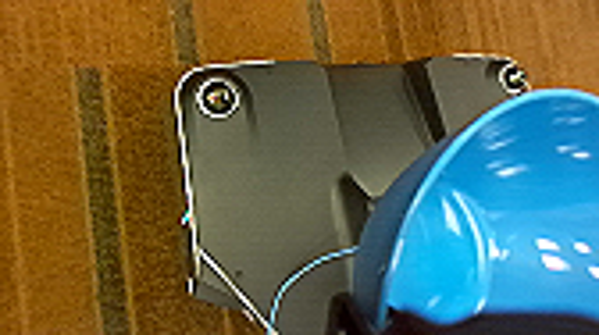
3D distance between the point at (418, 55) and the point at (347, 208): 0.665m
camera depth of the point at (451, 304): 0.164m
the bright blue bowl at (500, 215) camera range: 0.172m
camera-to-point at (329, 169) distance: 0.468m
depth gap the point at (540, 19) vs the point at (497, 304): 0.940m
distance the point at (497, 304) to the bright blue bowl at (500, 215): 0.046m
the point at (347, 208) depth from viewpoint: 0.463m
